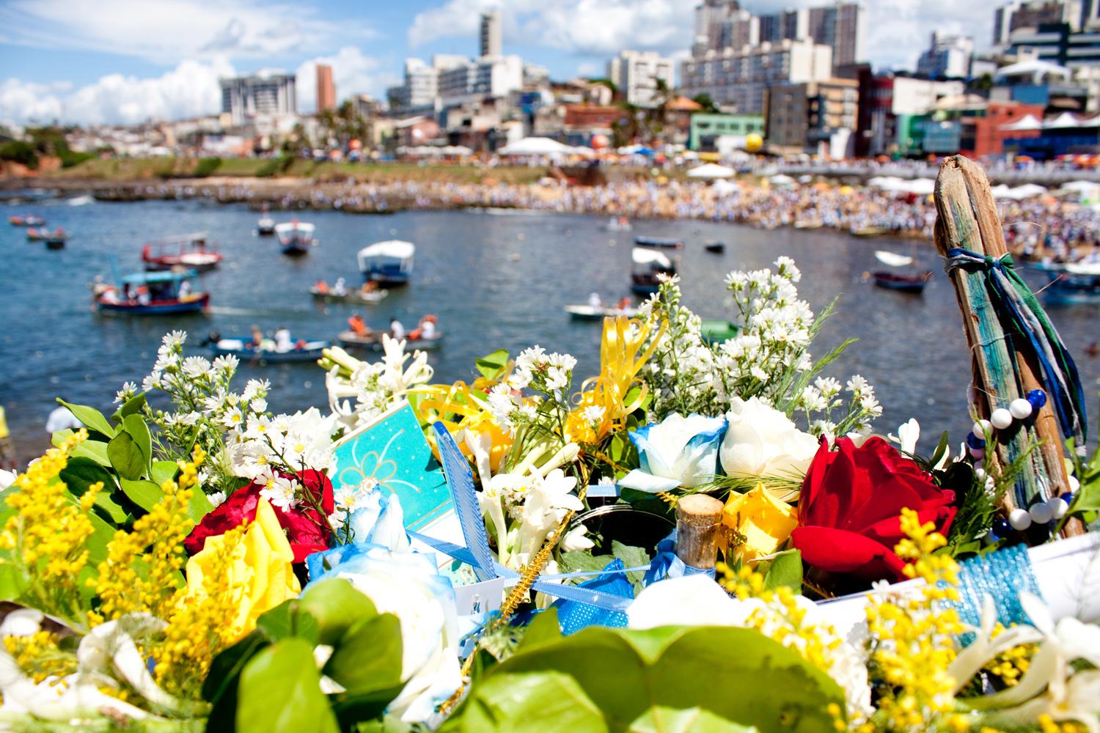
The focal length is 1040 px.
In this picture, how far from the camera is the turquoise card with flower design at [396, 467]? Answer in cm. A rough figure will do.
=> 72 centimetres.
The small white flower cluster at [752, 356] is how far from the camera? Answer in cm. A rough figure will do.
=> 76 centimetres.
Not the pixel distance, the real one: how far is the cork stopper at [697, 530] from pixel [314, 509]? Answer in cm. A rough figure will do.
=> 24 centimetres.
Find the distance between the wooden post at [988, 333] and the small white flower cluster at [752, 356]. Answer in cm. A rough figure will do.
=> 19 centimetres.
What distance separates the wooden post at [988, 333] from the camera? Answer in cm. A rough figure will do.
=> 61 centimetres.
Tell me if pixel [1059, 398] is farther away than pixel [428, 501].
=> No.
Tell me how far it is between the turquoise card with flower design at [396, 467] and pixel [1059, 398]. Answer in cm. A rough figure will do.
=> 42 centimetres.
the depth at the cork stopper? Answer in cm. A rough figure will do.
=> 61 centimetres.
